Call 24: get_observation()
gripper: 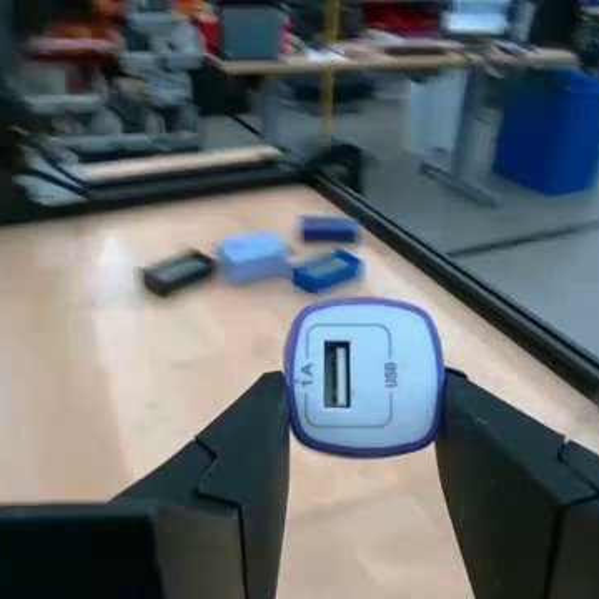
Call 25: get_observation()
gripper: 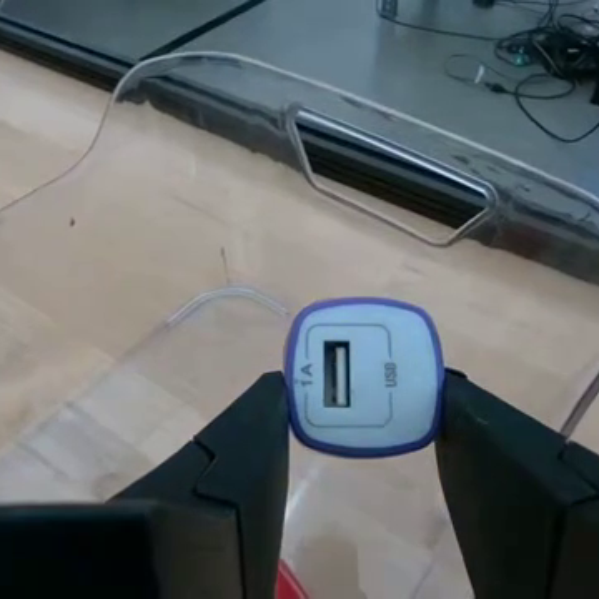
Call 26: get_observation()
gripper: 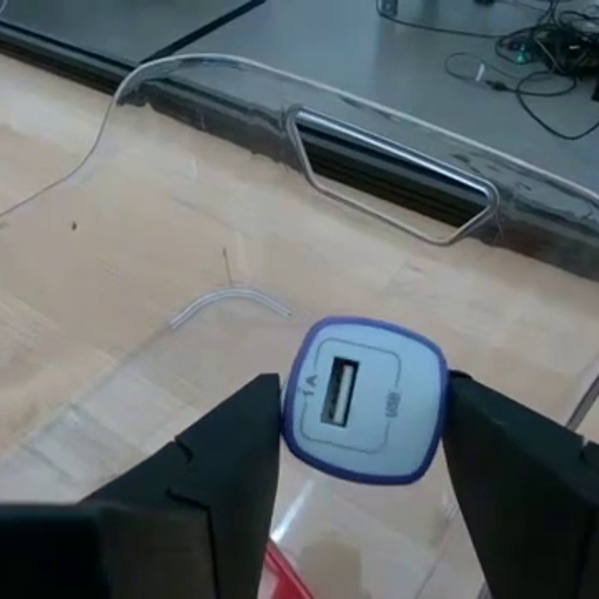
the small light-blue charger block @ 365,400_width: 0.03 m.
